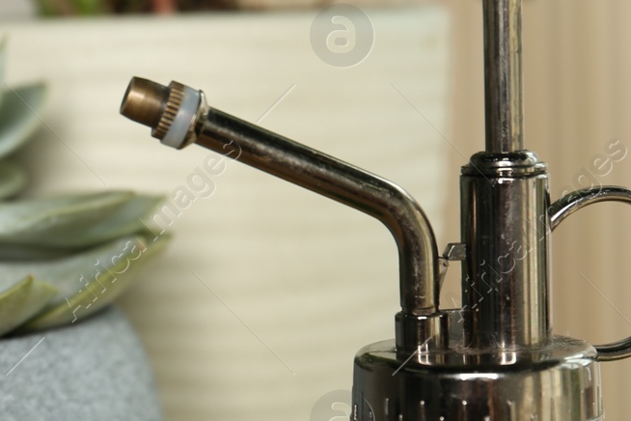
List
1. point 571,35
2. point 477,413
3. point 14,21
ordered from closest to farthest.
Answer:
1. point 477,413
2. point 14,21
3. point 571,35

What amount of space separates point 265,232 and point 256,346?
43 millimetres

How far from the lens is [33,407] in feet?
1.35

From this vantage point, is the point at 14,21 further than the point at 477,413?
Yes

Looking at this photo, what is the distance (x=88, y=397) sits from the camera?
43 cm

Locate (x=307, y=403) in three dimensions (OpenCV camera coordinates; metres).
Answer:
(0.00, 0.07, 0.55)

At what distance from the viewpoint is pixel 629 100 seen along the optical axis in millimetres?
820

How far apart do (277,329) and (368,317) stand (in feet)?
0.14

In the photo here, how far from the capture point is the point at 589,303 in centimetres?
85

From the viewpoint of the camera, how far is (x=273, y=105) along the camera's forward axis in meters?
0.53

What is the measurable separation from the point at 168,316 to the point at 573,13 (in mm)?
391

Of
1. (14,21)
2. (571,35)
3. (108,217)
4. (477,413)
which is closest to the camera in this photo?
(477,413)

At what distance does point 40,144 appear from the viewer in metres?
0.54

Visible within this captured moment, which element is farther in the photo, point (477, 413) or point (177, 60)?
point (177, 60)

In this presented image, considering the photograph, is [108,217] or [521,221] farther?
[108,217]

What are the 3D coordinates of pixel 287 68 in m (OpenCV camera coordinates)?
(-0.01, -0.05, 0.53)

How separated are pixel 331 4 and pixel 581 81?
0.28m

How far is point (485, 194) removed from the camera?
0.35 meters

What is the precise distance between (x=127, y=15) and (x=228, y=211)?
0.09 metres

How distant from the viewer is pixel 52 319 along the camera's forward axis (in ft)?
1.42

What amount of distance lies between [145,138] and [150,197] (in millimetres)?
63

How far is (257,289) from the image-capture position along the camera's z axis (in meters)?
0.54

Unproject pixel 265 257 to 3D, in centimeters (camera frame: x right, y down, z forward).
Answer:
(-2, 2, 54)
